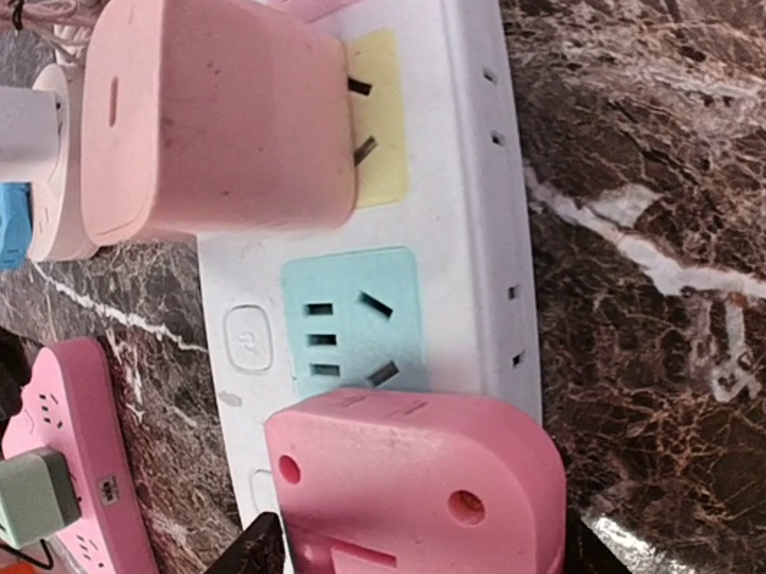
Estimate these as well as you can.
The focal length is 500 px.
[request] If the robot finishes with the white power strip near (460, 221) and moves on to the pink charger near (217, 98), is its sideways motion in the image to the right or left?
[reply] left
[request] With scissors working up from the picture's bottom, which of the pink charger or the pink adapter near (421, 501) do they reach first?
[reply] the pink adapter
[request] Pushing a blind up over this picture from the bottom, which disappears first: the pink adapter or the white power strip?
[reply] the pink adapter
[request] Starting at the pink charger and applying the offset to the pink adapter twice, on which side of the pink adapter do you land, left or right?
[reply] right
